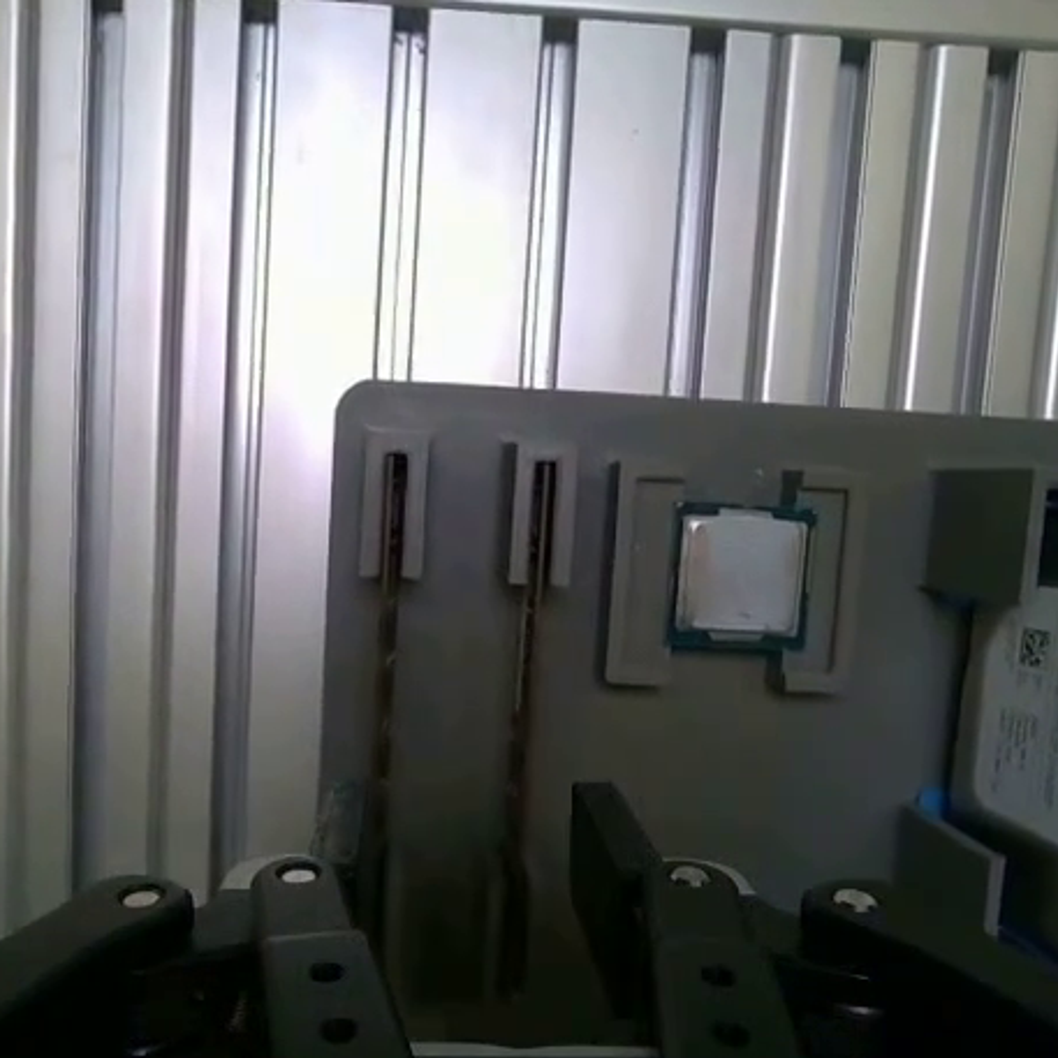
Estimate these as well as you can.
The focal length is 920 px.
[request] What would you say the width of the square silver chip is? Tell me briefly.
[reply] About 32 mm.
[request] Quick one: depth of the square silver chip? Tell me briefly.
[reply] 229 mm, roughly.
